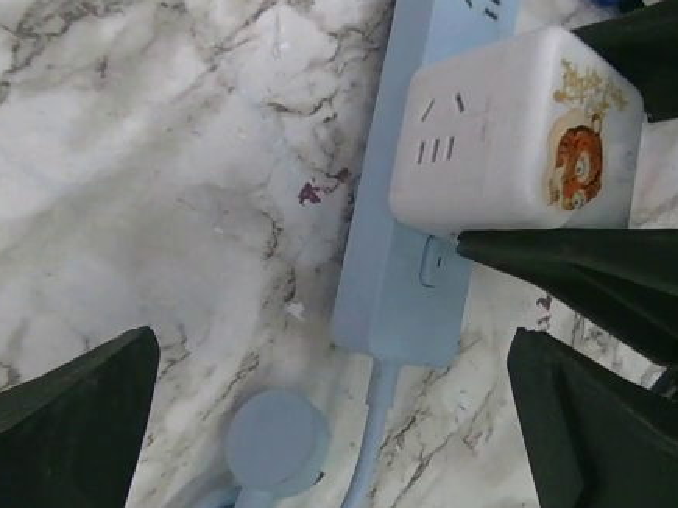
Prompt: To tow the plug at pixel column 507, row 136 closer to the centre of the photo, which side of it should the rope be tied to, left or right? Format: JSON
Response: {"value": "left"}

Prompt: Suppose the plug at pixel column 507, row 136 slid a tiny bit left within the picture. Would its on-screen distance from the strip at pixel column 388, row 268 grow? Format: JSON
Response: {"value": "no"}

